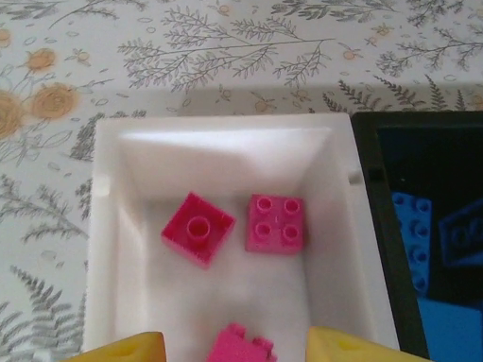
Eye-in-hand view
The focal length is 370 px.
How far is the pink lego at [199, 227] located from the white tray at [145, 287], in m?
0.050 m
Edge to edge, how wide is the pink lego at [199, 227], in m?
0.032 m
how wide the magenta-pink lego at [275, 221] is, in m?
0.033 m
